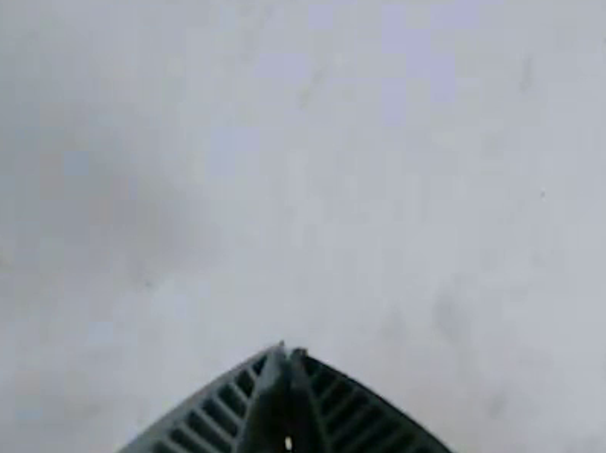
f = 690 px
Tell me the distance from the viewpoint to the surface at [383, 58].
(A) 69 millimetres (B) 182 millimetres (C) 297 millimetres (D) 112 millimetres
B
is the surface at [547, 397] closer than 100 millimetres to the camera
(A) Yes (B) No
B
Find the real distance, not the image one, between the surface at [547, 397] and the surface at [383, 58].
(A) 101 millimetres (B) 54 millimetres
A
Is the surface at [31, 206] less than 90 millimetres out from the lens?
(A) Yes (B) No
B
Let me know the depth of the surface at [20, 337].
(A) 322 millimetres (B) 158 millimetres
B
